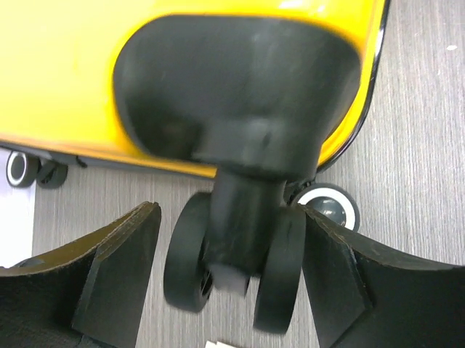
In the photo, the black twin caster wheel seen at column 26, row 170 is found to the left of the gripper.
